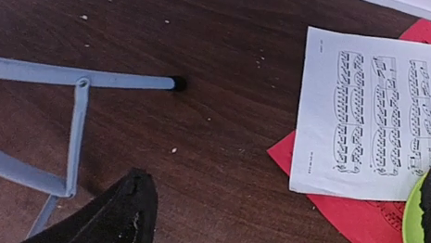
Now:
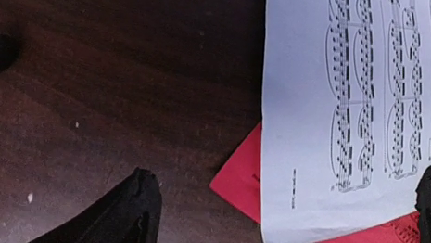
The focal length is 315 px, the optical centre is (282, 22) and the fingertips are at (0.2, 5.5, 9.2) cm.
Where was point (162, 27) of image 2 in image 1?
[255, 82]
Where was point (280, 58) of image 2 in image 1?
[308, 99]
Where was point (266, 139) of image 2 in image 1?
[298, 135]
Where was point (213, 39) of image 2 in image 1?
[278, 89]
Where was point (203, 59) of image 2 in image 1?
[272, 97]
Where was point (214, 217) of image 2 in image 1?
[267, 172]
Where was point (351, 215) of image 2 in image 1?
[345, 187]
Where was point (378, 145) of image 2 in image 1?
[365, 150]
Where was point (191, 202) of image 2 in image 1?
[256, 162]
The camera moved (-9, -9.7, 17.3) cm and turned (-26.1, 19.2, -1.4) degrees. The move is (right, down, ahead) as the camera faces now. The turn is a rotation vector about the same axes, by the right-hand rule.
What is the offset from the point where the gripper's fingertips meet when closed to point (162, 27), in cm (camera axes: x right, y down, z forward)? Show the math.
Same point in image 1: (255, 82)
Lens distortion: small
With the camera's turn undone = (255, 82) rotated by (26.1, -19.2, 1.4) degrees = (138, -69)
Shift in y = -69 - 27 = -96 px
Pixels from centre = -69 - 22 = -91 px
Depth = (focal length · move down - pixels from centre · move ahead) / shift = (315 · (-9.7) - (-91) · 17.3) / (-96) = (-3055.5 - (-1574.3)) / (-96) = -1481.2 / (-96) = 15.4 cm
Right of the camera ≈ -6.2 cm
Down from the camera ≈ 0.3 cm
From the fingertips = (right, down, depth) - fingertips = (-6.2, 0.3, 15.4) - (0.2, 5.5, 9.2) = (-6.4, -5.2, 6.2) cm
Is that point where the fingertips would close? no
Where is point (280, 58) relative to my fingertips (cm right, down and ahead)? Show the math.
Same point in image 1: (308, 99)
Lens distortion: small
With the camera's turn undone = (308, 99) rotated by (26.1, -19.2, 1.4) degrees = (199, -49)
Shift in y = -49 - 58 = -107 px
Pixels from centre = -49 - 22 = -71 px
Depth = (focal length · move down - pixels from centre · move ahead) / shift = (315 · (-9.7) - (-71) · 17.3) / (-107) = (-3055.5 - (-1228.3)) / (-107) = -1827.2 / (-107) = 17.1 cm
Right of the camera = (x - centre x) · depth / focal length = (280 - 282) · 17.1 / 315 = -0.1 cm
Down from the camera = (y - centre y) · depth / focal length = (58 - 22) · 17.1 / 315 = 2.0 cm
From the fingertips = (right, down, depth) - fingertips = (-0.1, 2.0, 17.1) - (0.2, 5.5, 9.2) = (-0.3, -3.5, 7.9) cm
Is that point where the fingertips would close? no
